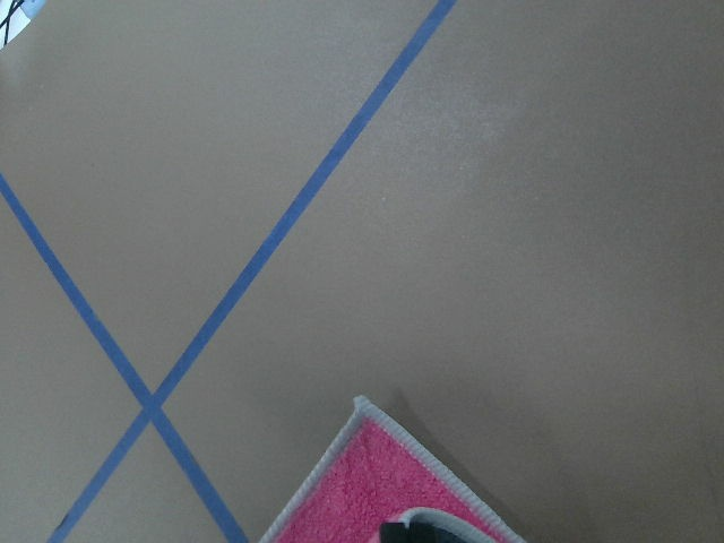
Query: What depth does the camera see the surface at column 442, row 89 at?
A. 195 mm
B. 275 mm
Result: B
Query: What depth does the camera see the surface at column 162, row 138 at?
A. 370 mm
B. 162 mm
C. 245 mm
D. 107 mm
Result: A
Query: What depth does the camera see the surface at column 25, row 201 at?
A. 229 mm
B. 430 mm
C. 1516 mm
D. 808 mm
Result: B
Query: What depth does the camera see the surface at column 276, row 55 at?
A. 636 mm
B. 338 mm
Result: B
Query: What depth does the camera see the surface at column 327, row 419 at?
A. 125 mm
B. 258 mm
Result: B
